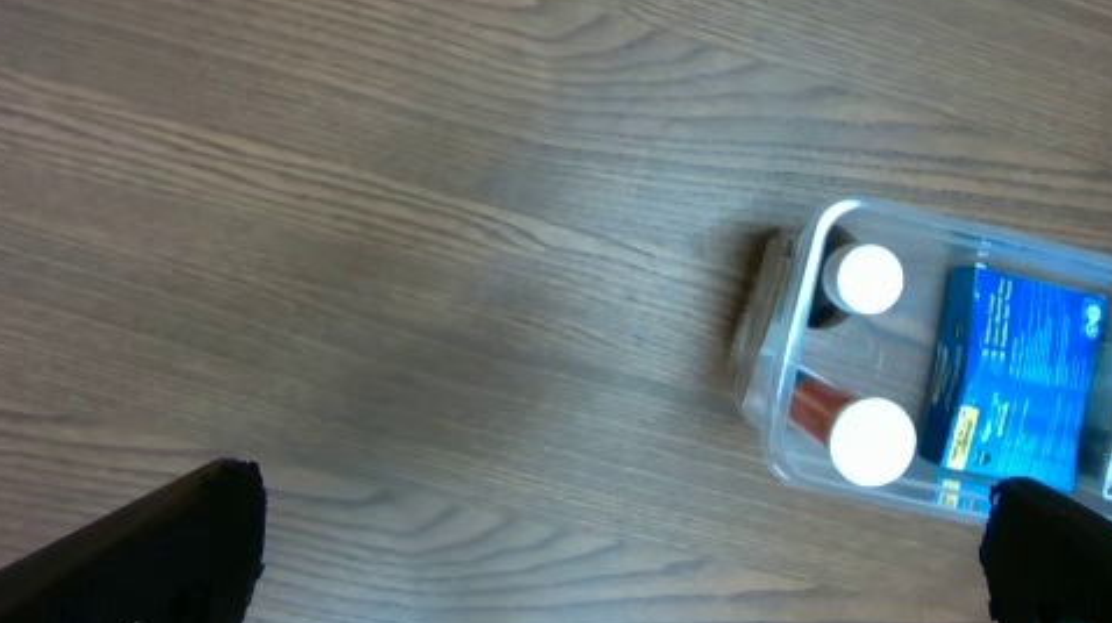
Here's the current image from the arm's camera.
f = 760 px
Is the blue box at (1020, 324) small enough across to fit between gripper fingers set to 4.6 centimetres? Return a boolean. False
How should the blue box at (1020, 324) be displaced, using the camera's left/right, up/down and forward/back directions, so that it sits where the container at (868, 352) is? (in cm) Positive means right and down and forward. (-7.5, +1.9, +2.5)
